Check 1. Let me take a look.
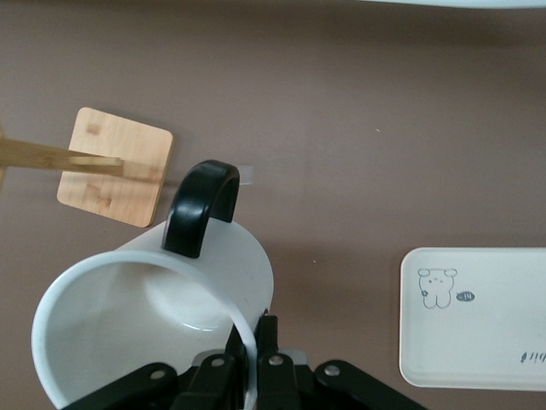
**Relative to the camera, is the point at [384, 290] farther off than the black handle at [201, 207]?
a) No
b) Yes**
b)

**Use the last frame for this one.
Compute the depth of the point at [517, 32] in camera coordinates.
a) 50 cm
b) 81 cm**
a)

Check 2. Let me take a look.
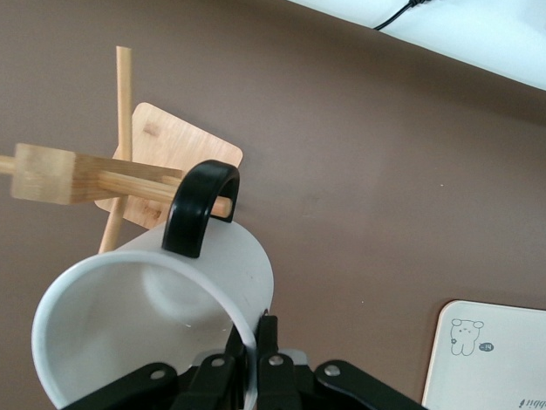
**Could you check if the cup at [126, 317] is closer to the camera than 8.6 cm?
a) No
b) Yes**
a)

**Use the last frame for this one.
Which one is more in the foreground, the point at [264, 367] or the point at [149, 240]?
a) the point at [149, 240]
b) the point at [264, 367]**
b)

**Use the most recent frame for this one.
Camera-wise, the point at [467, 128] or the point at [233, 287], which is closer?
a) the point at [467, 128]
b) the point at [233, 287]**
b)

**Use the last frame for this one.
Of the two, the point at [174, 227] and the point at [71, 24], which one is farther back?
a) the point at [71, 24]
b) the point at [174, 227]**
a)

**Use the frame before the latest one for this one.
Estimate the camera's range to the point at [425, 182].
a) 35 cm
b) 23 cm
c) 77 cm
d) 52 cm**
d)

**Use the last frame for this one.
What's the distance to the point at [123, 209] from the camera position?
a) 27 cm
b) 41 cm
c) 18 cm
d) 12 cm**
a)

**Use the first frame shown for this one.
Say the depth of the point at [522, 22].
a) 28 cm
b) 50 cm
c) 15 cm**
b)

